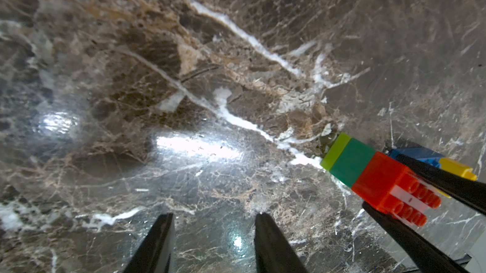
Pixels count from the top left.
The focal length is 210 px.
Prompt: Figure out the length of the dark-green brick at (351, 164).
Response: Based on the photo, the length of the dark-green brick at (351, 164) is estimated at 3.2 centimetres.

Prompt: Which is nearer to us in this shot, the red brick at (382, 180) or the lime brick at (335, 153)?
Response: Of the red brick at (382, 180) and the lime brick at (335, 153), the camera is closer to the red brick.

